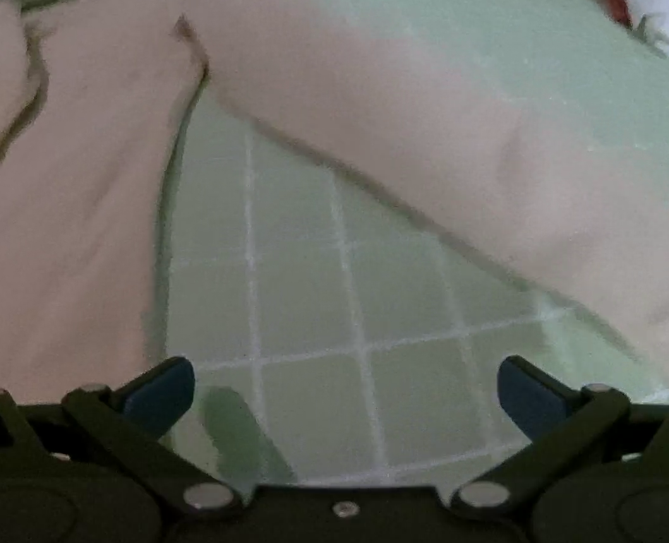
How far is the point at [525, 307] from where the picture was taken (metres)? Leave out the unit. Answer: 0.192
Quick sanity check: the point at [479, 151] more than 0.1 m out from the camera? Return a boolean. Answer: True
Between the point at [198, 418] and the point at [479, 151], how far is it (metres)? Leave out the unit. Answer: 0.201
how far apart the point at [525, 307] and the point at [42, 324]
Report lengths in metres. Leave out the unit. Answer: 0.222
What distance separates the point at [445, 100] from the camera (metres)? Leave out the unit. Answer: 0.281
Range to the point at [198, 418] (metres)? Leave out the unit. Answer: 0.170
